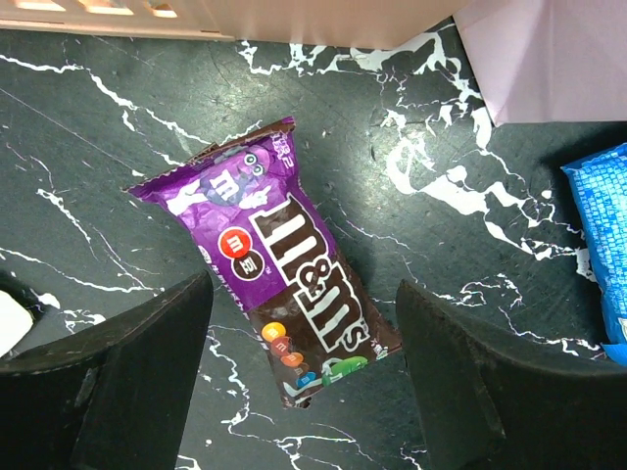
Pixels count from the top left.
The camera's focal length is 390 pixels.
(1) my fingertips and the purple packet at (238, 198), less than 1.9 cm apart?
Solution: no
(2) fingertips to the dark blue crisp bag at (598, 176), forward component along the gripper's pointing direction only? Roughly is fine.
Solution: About 4 cm.
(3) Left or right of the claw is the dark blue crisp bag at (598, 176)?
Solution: right
